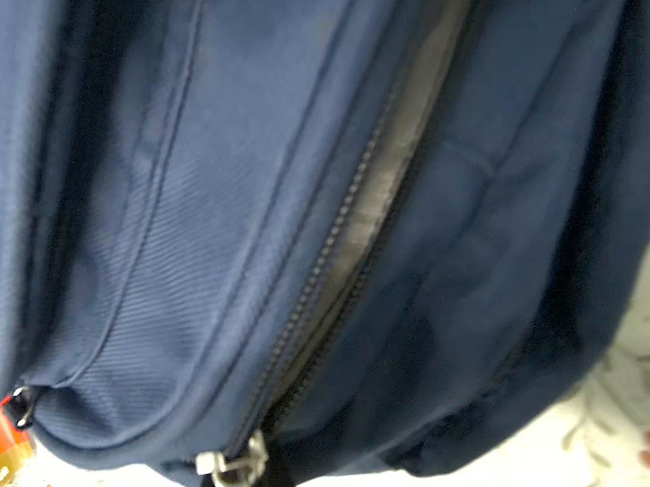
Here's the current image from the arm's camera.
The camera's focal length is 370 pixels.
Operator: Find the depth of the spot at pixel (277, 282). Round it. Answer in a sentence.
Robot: Measured from the camera, the spot at pixel (277, 282) is 6cm away.
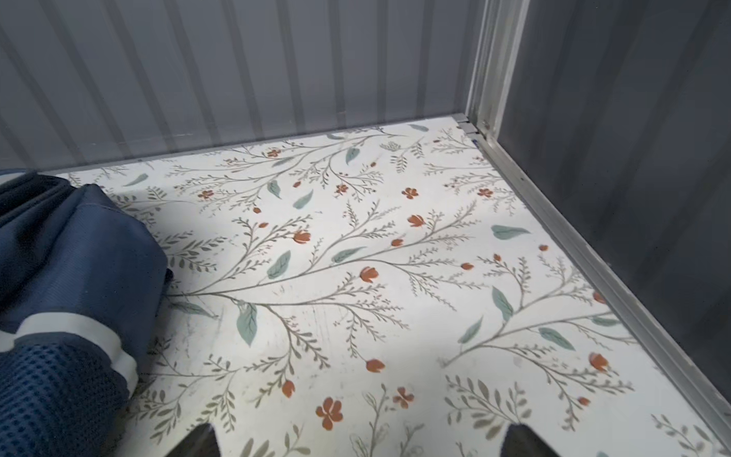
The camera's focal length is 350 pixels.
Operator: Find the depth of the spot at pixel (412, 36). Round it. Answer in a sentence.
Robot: Measured from the camera, the spot at pixel (412, 36) is 40cm away.
